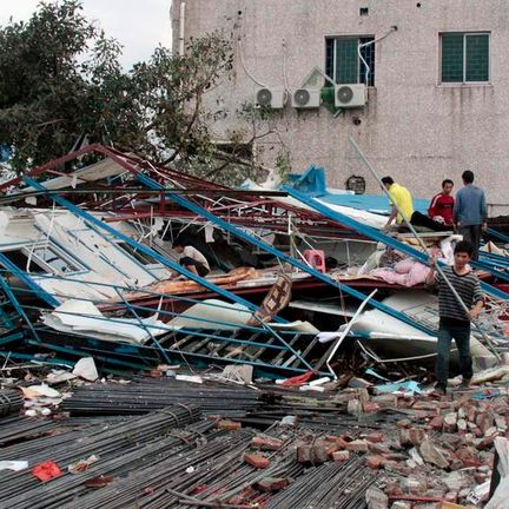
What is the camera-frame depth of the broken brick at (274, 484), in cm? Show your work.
Opposite edges: (254, 484), (289, 484)
Physical span across the view ≈ 23.3 cm
Span in the image = 289 − 254 = 35 px
Focal length ≈ 890 px
Depth = focal length × physical span ÷ span in the image = 890 × 23.3 ÷ 35 = 592.5 cm
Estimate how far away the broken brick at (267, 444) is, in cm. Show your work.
Opposite edges: (251, 441), (281, 446)
Physical span across the view ≈ 23.5 cm
Span in the image = √((281 − 251)² + (446 − 441)²) = 30 px
Depth = focal length × physical span ÷ span in the image = 890 × 23.5 ÷ 30 = 697.2 cm
